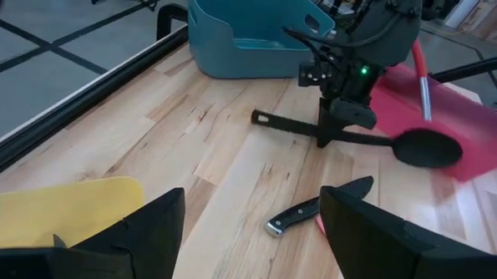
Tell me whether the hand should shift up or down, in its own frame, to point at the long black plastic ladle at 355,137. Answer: Down.
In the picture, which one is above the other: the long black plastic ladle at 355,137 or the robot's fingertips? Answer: The long black plastic ladle at 355,137.
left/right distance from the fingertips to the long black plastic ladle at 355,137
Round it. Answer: Right by 21 cm.
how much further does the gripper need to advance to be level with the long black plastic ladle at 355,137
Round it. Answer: 37 cm.
